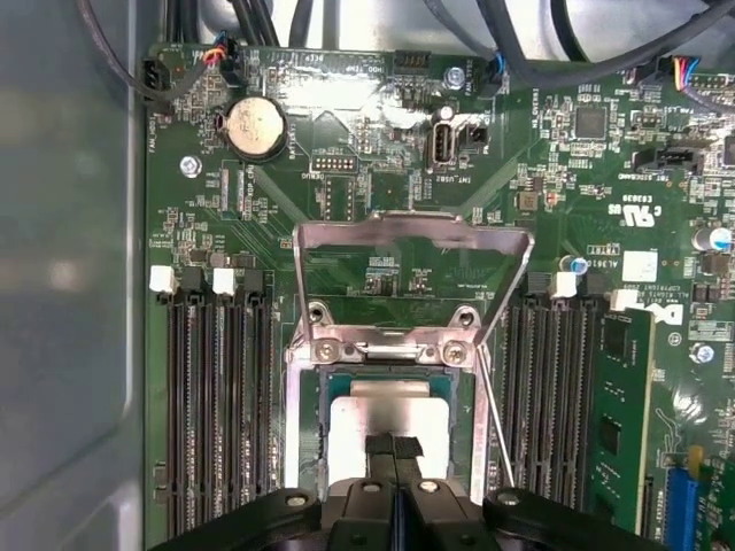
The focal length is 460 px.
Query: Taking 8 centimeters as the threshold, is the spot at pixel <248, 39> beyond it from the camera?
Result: yep
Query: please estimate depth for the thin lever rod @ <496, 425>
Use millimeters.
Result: 175 millimeters
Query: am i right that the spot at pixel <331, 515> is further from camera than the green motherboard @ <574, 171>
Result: nope
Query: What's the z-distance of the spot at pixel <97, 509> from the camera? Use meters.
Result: 0.146 meters
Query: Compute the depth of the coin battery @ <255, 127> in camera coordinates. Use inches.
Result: 6.4 inches
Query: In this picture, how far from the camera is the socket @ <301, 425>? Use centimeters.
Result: 17.2 centimeters
